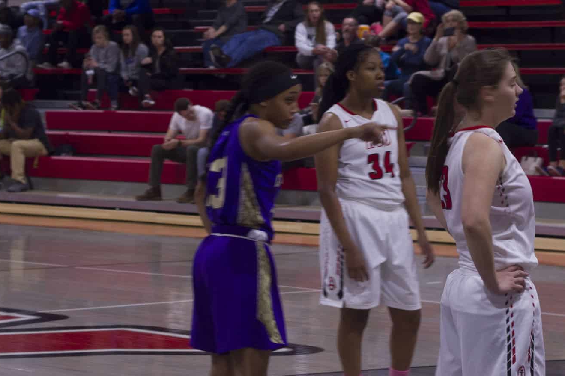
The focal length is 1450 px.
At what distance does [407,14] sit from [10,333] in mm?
9552

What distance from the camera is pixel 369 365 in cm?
768

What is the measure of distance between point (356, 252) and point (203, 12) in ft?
58.5

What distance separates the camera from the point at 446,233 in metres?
13.6

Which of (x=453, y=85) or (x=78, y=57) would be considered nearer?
(x=453, y=85)

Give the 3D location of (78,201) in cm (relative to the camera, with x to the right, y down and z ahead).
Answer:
(-234, 15, 1683)

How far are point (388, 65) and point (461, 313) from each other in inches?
488

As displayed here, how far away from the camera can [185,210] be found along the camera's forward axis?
1559 centimetres

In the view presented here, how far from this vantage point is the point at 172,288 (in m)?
10.9

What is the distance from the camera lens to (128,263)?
1269 centimetres

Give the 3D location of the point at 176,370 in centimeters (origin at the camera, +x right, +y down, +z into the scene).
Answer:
(-55, 95, 764)

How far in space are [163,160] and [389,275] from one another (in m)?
11.4

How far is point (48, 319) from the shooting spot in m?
9.41

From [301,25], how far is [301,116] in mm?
2561

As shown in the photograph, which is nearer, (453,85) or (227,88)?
(453,85)

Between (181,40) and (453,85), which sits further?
(181,40)

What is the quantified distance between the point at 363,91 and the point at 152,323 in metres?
3.65

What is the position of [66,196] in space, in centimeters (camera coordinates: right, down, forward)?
(-260, 10, 1764)

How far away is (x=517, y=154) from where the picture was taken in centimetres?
1471

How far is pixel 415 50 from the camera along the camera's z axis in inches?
629

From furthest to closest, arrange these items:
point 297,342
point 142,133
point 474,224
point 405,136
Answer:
point 142,133 → point 405,136 → point 297,342 → point 474,224

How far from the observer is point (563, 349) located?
826 cm

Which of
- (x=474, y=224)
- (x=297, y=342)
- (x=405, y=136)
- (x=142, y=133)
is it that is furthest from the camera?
(x=142, y=133)
